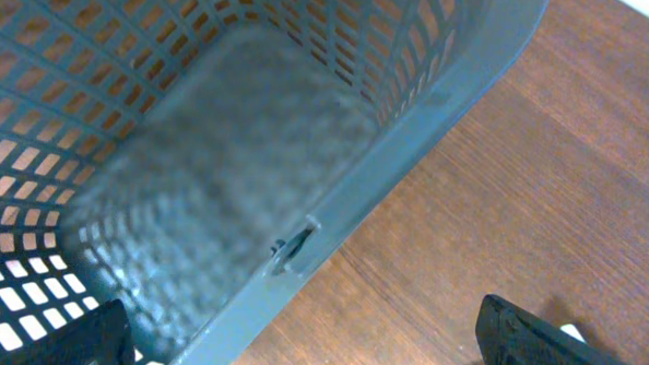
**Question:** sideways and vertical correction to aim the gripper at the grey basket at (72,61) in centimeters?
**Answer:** 19 cm to the left, 4 cm up

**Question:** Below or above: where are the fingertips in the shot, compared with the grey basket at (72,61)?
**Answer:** below

